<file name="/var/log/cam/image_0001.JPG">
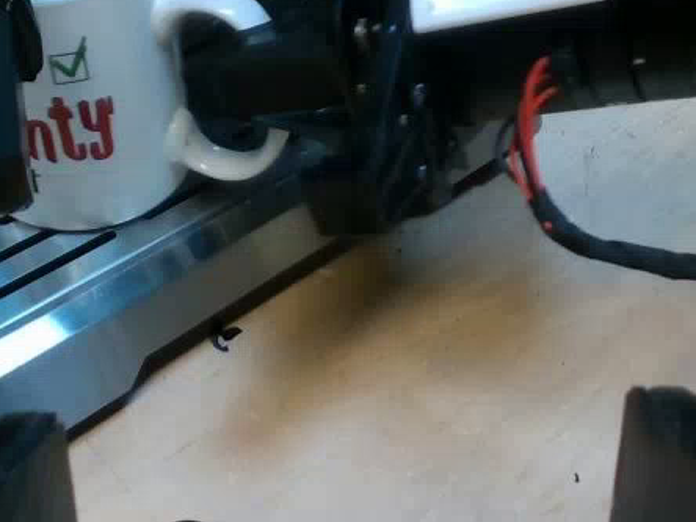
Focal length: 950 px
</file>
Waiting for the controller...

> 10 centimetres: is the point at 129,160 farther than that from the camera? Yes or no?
Yes.
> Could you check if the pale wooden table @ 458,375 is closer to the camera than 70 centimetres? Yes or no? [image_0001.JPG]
Yes.
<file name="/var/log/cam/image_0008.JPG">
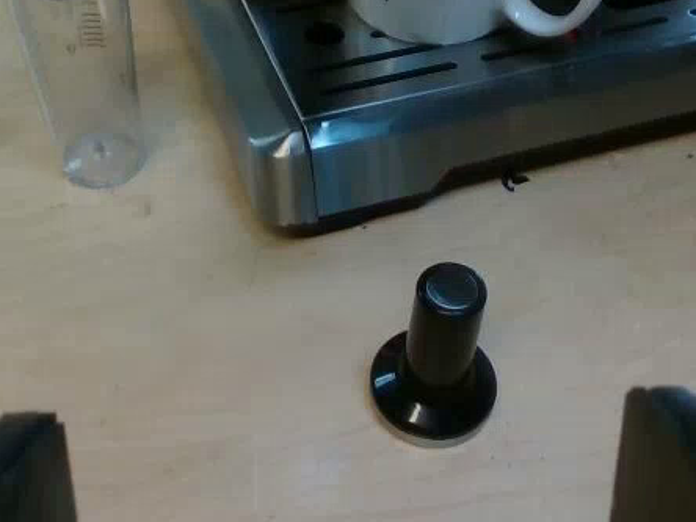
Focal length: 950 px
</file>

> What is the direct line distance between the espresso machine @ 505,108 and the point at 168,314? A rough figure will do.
17 centimetres.
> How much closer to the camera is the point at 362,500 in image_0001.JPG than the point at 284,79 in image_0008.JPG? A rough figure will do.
8 centimetres.
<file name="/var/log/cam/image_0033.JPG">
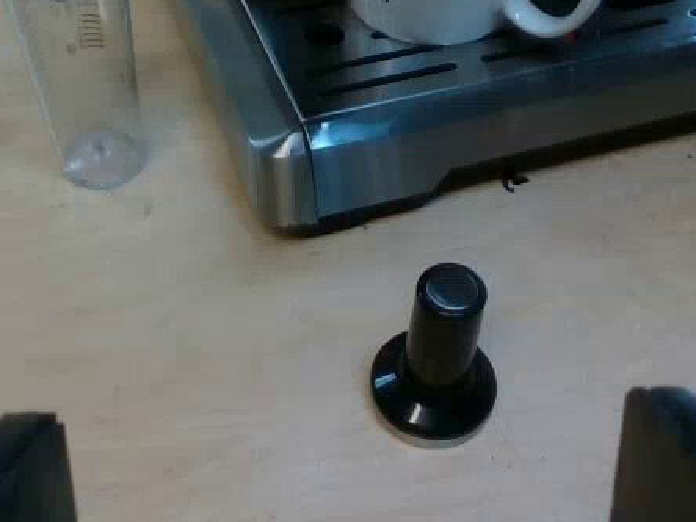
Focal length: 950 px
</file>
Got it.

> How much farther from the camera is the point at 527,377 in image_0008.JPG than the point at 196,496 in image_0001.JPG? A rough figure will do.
6 centimetres.
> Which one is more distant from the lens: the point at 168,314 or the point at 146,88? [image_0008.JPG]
The point at 146,88.
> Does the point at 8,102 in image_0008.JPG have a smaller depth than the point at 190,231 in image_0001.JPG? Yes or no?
No.
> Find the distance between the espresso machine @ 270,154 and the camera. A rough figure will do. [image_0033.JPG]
39 centimetres.
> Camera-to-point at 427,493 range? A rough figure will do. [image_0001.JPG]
34 centimetres.
